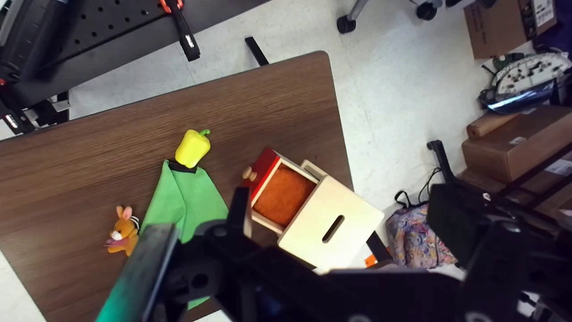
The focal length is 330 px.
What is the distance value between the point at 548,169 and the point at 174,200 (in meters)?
1.556

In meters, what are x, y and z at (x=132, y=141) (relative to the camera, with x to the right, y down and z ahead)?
(-0.254, -0.035, 0.541)

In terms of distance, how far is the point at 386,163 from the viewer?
147.5 cm

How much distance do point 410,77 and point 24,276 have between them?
139.4cm

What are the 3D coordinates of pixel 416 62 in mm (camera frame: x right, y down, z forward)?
(548, -421, 1382)

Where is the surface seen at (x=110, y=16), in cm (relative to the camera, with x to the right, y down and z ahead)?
(-25.2, -20.9, 46.9)

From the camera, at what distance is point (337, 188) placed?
1.810 feet

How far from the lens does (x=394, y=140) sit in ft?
4.768

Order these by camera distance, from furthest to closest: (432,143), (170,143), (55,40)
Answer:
1. (432,143)
2. (170,143)
3. (55,40)

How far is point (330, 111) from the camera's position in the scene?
626mm

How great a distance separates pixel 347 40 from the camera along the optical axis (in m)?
1.276

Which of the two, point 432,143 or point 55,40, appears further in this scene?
point 432,143

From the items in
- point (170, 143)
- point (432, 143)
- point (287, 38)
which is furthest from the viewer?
point (432, 143)

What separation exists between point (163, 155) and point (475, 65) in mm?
1460

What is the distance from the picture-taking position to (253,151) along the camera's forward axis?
1.980ft

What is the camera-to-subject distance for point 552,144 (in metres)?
1.420

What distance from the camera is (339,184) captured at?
21.69 inches

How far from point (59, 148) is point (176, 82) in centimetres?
69.7

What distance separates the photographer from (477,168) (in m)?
1.564

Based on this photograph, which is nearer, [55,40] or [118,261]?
[55,40]

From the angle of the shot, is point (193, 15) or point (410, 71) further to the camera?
point (410, 71)

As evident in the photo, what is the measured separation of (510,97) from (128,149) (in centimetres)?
158.7

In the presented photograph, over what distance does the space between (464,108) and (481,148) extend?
0.664ft
